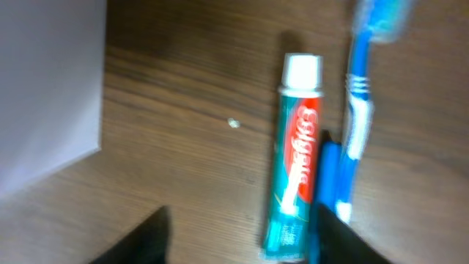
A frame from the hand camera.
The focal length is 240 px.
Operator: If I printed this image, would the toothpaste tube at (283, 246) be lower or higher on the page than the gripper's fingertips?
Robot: Lower.
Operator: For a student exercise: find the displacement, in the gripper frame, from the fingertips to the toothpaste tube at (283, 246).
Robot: Right: 3.6 centimeters / down: 7.2 centimeters / forward: 4.6 centimeters.
